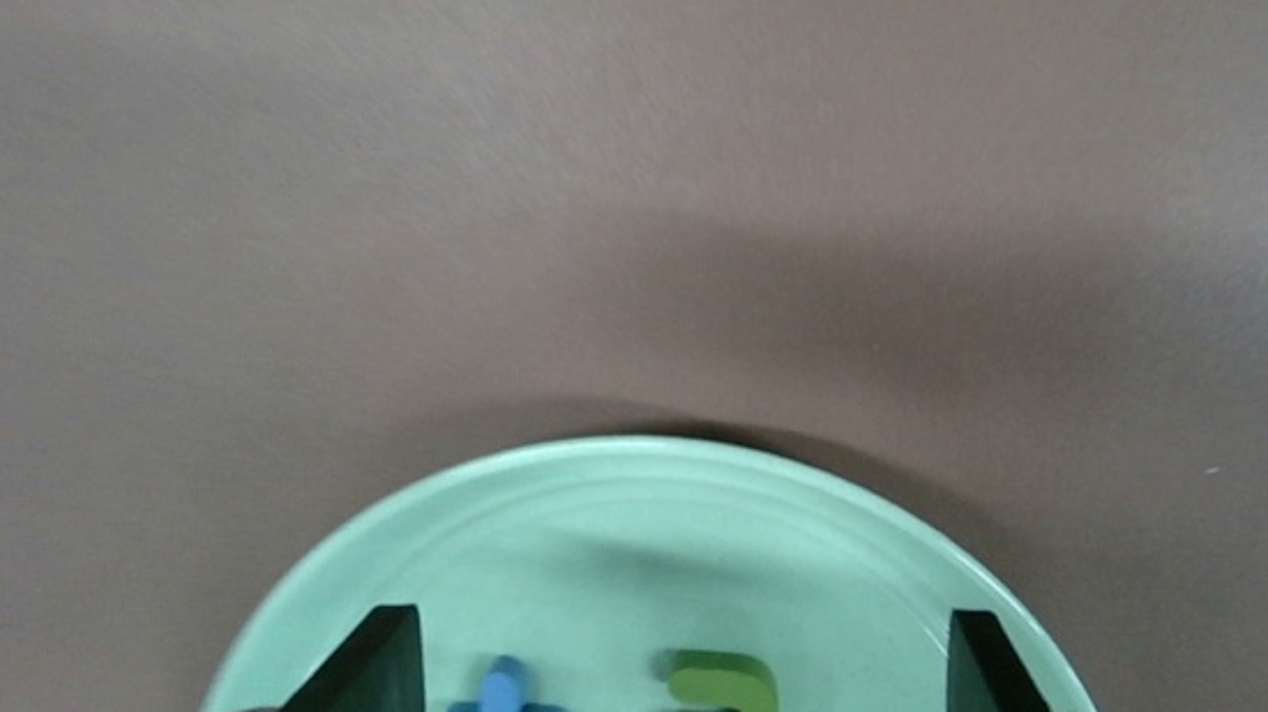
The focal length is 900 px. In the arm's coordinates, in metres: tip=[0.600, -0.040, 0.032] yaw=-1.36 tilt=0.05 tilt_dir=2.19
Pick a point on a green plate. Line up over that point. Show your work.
Green plate: pixel (644, 544)
Where the gripper would land: (700, 586)
Offset right in the picture ≈ -0.012 m
Offset up in the picture ≈ 0.010 m
Picture right, in the arm's axes = (cos(yaw), sin(yaw)) = (cos(-1.36), sin(-1.36)) = (0.209, -0.978)
Picture up, in the arm's axes = (-sin(yaw), cos(yaw)) = (0.978, 0.209)
Move = offset right · picture right + offset up · picture up = -0.012 · (0.209, -0.978) + 0.010 · (0.978, 0.209) = (0.007, 0.014) m
Target = tip + move = (0.600, -0.040) + (0.007, 0.014) = (0.607, -0.026) m
Length of the move = √(0.007² + 0.014²) = 0.016 m
Lined up already (within 0.02 m)? 0.016 < 0.02, so yes
